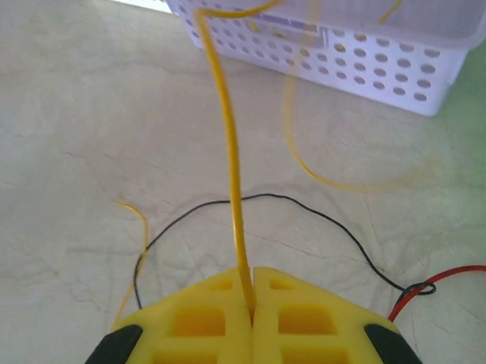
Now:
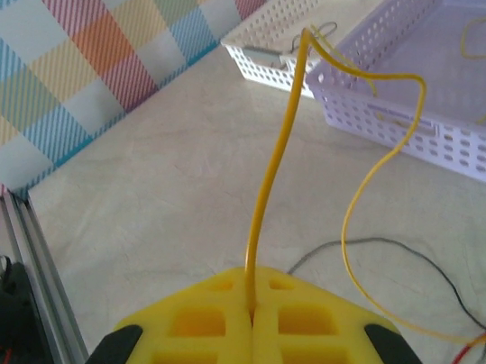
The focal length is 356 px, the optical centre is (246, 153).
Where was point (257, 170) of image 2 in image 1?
[107, 117]
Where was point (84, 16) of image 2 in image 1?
out of view
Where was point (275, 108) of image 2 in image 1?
[129, 32]
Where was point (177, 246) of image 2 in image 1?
[0, 238]
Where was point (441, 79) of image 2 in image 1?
out of view
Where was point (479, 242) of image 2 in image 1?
[381, 179]
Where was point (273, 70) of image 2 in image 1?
out of view
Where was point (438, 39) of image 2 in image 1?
out of view
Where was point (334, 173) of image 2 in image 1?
[206, 110]
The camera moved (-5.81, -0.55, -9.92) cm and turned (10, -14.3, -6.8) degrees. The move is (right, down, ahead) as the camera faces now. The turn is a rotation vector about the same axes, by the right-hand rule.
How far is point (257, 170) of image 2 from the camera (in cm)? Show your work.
Same point in image 1: (107, 117)
Lens distortion: small
Without the rotation = (107, 117) rotated by (-10, 14.3, 6.8) degrees = (204, 170)
Shift in x = 204 - 257 = -53 px
Pixels from centre = 204 - 246 = -42 px
Depth = (focal length * move right - pixels from centre * move ahead) / shift = (356 * (-5.81) - (-42) * (-9.92)) / (-53) = (-2068.36 - 416.64) / (-53) = -2485 / (-53) = 46.9 cm
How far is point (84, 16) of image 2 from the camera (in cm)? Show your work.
Same point in image 1: out of view, so can't triangulate
Depth ~ 63.2 cm
